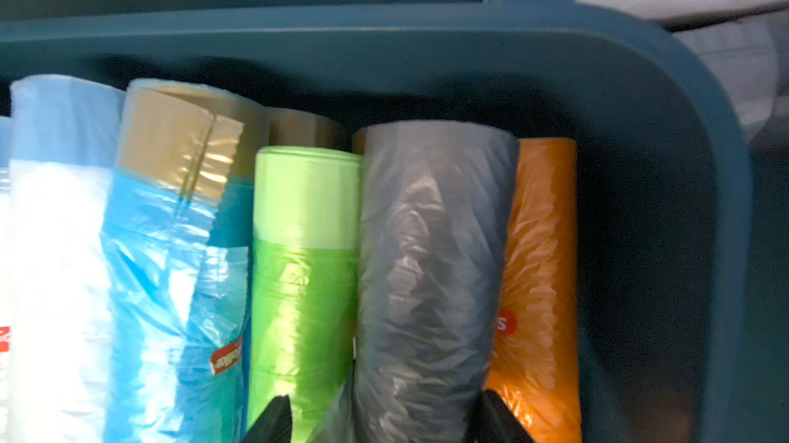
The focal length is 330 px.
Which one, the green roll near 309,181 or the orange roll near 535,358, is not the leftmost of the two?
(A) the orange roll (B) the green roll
(A) the orange roll
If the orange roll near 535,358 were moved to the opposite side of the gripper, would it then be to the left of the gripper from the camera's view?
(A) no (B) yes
(B) yes
